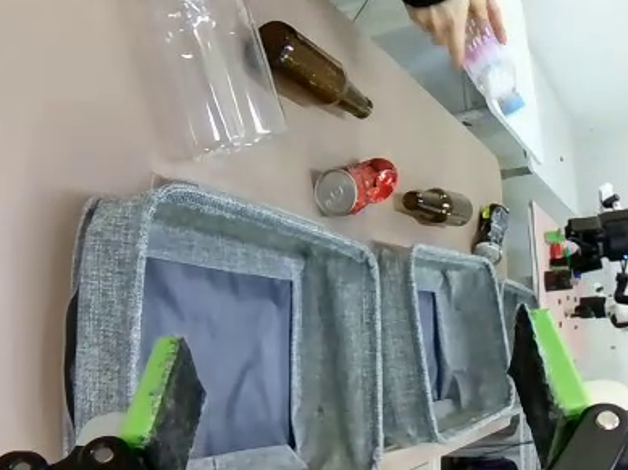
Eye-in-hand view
Would a ruler show the red can as wider than 0.03 m? Reply YES or NO.
YES

